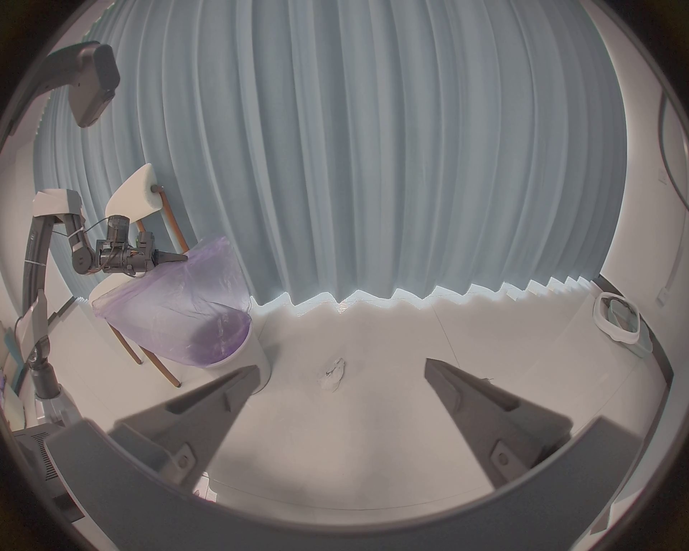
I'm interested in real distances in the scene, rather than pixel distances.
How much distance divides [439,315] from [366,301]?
334 millimetres

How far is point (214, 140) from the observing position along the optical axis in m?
0.515

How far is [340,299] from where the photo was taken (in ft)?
2.849

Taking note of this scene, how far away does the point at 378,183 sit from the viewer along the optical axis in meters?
0.595

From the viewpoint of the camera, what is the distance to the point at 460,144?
0.488 meters

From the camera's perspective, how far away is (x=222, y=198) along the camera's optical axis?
609 mm

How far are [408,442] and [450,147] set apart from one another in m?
0.911

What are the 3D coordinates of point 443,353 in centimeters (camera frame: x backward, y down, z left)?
(-59.6, 27.8, -36.1)

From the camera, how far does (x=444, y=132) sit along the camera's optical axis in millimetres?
469

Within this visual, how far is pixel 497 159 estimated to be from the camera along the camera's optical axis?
49.5 centimetres

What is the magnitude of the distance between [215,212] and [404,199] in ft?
2.565

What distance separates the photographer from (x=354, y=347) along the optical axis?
2.128 feet

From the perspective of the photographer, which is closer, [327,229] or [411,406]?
[411,406]

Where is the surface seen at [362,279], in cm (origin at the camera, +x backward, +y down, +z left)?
(-83.5, 1.5, -8.4)

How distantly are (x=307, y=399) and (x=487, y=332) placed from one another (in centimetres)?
73.7

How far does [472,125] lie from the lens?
441 mm

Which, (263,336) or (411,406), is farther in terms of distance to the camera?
(263,336)

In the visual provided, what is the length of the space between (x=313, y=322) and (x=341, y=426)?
1.360ft

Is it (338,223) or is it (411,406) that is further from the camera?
(338,223)

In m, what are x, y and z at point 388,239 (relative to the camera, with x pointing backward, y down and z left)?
(-0.725, -0.149, -0.178)

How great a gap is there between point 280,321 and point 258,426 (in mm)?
425
